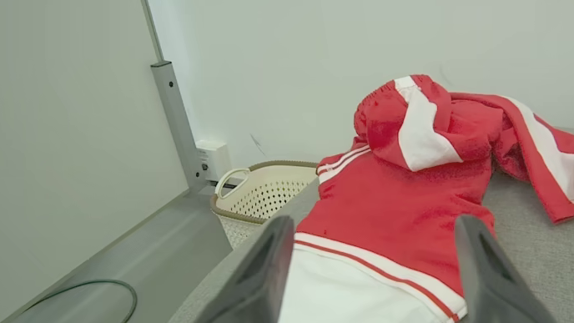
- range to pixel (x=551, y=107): 585 mm
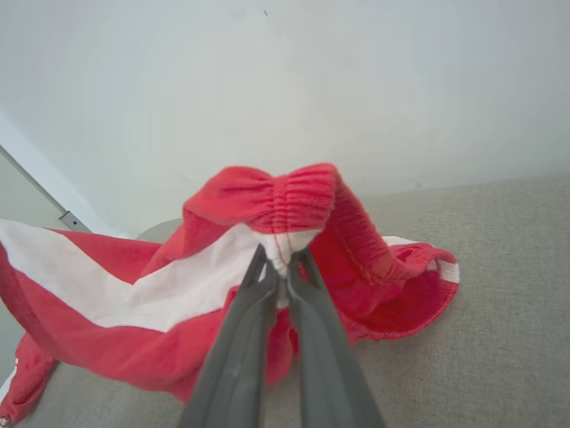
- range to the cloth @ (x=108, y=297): 170 mm
